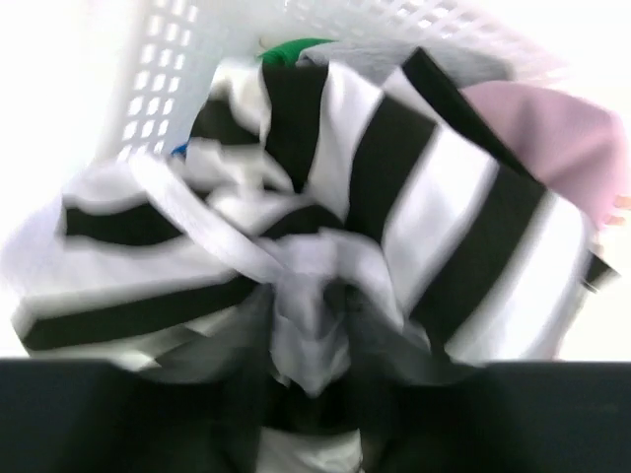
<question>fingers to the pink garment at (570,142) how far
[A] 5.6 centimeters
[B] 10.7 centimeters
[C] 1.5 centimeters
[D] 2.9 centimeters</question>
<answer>B</answer>
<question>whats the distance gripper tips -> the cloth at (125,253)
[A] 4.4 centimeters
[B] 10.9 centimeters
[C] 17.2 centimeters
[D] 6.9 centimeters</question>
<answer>D</answer>
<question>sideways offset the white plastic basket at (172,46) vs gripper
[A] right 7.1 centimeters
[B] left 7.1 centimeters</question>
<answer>B</answer>
